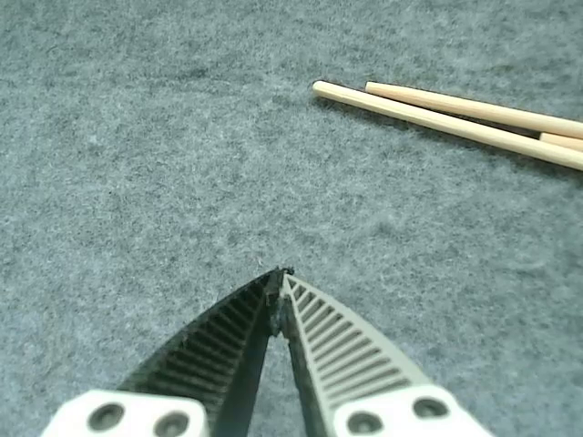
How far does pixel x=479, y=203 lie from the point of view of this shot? Depth: 14 centimeters.
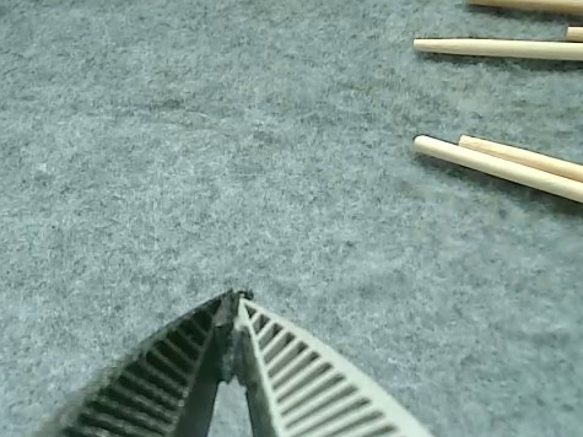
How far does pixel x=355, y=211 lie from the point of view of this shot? Depth: 18 centimeters.
